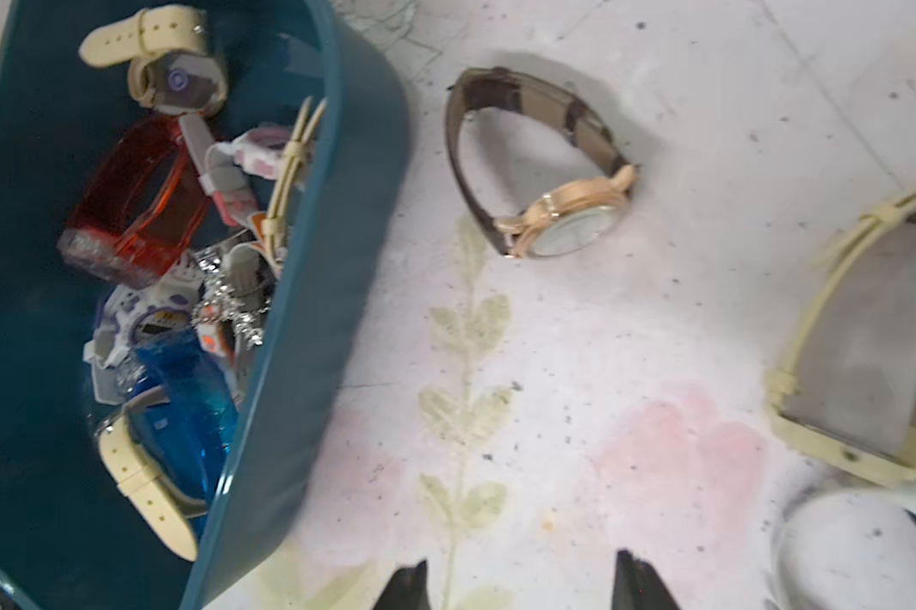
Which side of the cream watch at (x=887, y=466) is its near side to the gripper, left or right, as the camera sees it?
left
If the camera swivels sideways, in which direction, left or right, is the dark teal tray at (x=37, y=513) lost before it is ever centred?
right
